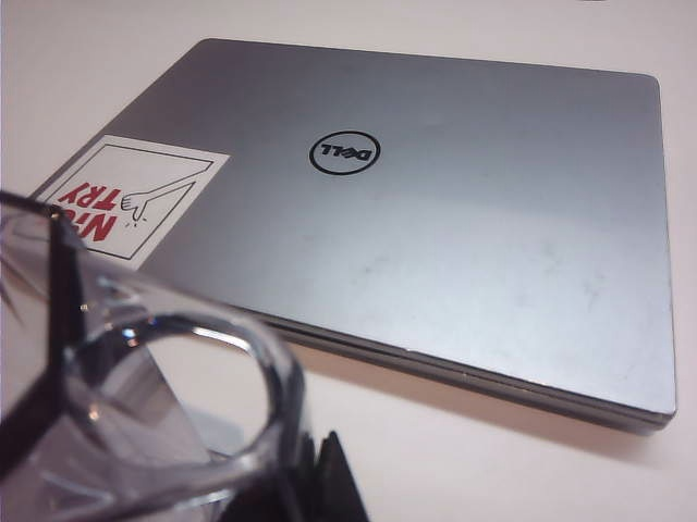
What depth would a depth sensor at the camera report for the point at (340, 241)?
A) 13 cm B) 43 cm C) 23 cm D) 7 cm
C

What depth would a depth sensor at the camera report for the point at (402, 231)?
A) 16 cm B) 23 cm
B

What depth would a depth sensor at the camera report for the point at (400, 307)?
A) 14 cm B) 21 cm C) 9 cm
B

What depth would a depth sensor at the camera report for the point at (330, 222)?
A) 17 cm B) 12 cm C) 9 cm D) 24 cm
D

